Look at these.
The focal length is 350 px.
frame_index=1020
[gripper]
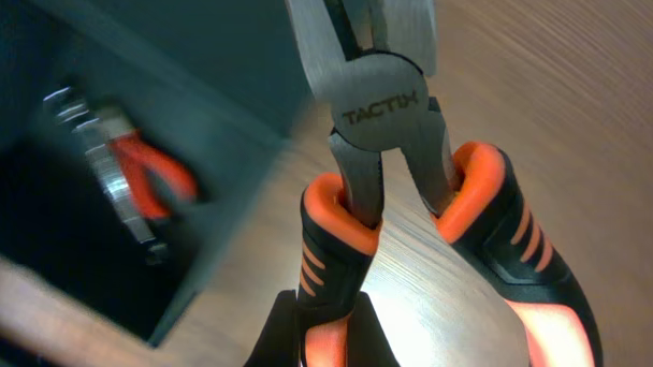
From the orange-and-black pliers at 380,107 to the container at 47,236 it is 33.3 centimetres.
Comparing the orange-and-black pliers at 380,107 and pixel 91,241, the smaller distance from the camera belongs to the orange-and-black pliers at 380,107.
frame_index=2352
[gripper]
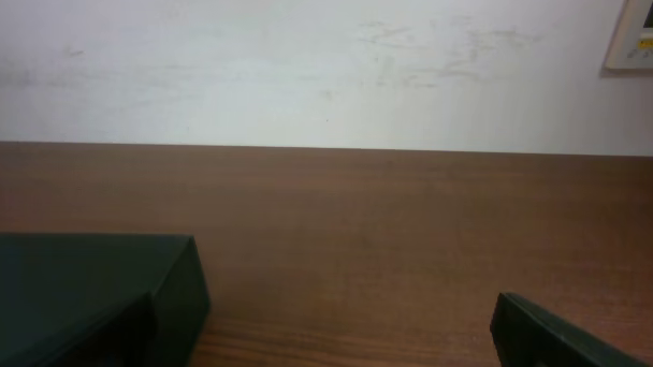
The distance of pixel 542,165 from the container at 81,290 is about 61.4 centimetres.
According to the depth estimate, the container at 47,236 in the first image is 28.8 centimetres from the camera.
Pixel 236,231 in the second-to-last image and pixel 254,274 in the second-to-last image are 4.5 centimetres apart.
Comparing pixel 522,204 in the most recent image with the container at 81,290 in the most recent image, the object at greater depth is pixel 522,204 in the most recent image.
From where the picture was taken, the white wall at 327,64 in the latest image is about 57.1 centimetres away.
